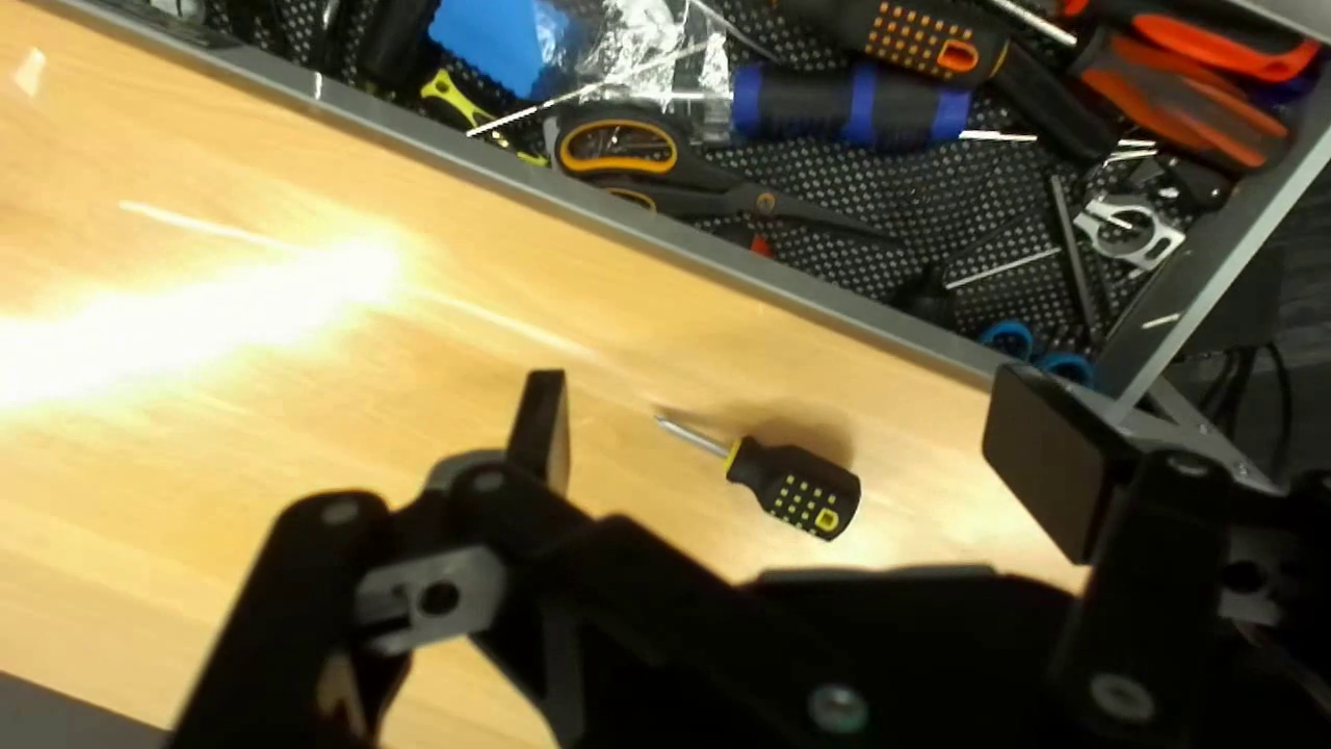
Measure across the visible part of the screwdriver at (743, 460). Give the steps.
Physical size ~ 10.0 cm
Edges: (655, 418), (854, 514)
Apparent size = sqrt((854 - 655)**2 + (514 - 418)**2) = 221 px
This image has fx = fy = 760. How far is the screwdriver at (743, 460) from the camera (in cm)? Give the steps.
Depth = focal length * physical size / apparent size = 760 * 10.0 / 221 = 34.4 cm
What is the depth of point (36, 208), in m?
0.356
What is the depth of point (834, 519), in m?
0.333
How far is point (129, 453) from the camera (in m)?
0.411
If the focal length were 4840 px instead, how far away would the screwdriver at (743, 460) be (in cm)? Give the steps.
Depth = focal length * physical size / apparent size = 4840 * 10.0 / 221 = 219.0 cm
